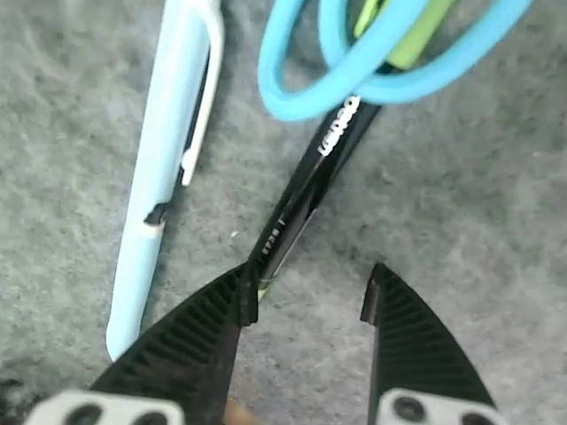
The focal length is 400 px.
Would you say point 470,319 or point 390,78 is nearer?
point 390,78

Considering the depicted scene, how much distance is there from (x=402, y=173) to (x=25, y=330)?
155 millimetres

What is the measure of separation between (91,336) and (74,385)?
35 mm

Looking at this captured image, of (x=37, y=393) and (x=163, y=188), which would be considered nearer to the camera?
(x=163, y=188)

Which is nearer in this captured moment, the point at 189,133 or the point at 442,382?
the point at 442,382

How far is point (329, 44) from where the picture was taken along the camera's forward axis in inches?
3.69

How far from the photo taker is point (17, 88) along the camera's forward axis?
10.7 cm

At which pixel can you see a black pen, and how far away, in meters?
(306, 189), 0.117 meters

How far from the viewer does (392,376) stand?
84 mm

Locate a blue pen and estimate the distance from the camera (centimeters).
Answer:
(169, 150), 10.9 centimeters

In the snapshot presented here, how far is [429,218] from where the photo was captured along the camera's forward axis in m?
0.123

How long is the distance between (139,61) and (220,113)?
0.024 meters

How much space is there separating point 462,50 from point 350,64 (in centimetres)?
2.6

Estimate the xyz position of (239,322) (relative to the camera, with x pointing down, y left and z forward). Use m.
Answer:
(0.033, 0.012, 0.118)

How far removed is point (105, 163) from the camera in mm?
119

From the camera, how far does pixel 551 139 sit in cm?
10.8

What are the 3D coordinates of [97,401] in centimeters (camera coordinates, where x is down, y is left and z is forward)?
(3.5, 3.3, 7.3)

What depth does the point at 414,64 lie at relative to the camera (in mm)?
98

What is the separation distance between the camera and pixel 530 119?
0.345ft
